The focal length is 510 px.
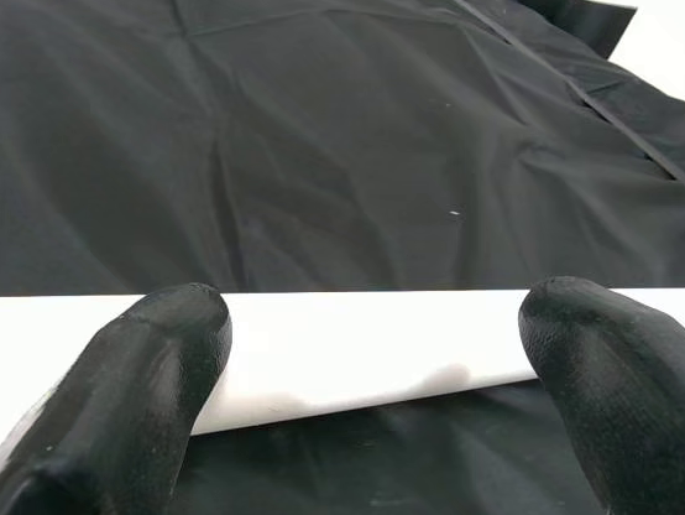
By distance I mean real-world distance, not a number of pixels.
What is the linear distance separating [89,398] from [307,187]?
6.11 inches

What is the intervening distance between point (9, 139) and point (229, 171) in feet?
0.250

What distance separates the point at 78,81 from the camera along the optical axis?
0.211 m

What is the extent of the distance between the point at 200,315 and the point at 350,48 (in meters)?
0.291

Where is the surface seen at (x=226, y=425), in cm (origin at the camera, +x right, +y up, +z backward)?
(-2.7, -3.9, -11.3)

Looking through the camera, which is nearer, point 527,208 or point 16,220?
point 16,220

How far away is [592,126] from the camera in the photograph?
0.345 meters

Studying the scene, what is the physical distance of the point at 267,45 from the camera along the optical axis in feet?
0.977

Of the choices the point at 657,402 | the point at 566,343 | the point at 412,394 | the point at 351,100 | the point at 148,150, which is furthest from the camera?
the point at 351,100

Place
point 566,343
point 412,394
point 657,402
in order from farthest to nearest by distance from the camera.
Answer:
point 412,394 > point 566,343 > point 657,402

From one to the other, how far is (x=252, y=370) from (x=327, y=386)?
0.060 feet

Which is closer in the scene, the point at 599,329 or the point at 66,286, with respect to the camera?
the point at 599,329

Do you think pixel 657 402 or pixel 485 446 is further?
pixel 485 446

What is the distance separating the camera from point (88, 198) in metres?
0.166

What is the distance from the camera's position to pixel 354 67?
31.3 cm

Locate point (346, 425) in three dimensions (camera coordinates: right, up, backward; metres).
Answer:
(0.001, -0.046, -0.136)

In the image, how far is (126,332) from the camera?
70 mm

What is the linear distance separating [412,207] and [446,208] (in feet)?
0.056

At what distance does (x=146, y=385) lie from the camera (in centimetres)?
6.5

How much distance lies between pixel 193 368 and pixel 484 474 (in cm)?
9.2

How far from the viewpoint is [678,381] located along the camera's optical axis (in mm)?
63

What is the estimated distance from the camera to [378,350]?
5.07 inches

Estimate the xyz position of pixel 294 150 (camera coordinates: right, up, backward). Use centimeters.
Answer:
(-2.1, 4.7, -22.1)
